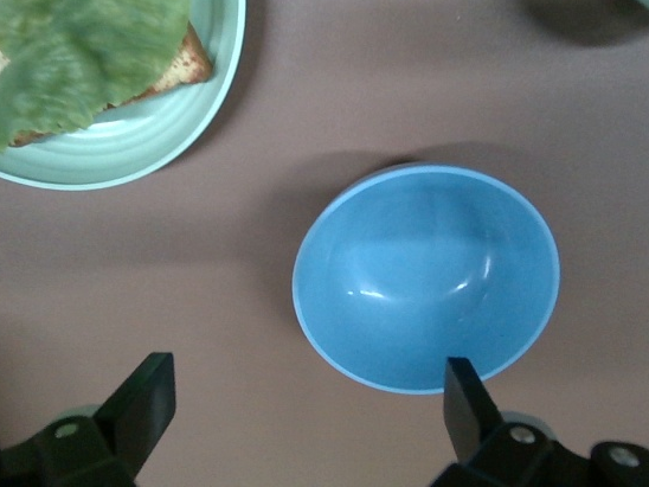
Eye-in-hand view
Depth-wise, along the approach, the blue bowl at pixel x=428, y=264 lies in front of the fingers by 4.8 inches.
The Euclidean distance from the gripper fingertips to the green plate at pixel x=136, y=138 is 6.7 inches.
The off-center distance of the blue bowl at pixel x=428, y=264 from the gripper centerline is 2.6 inches right.
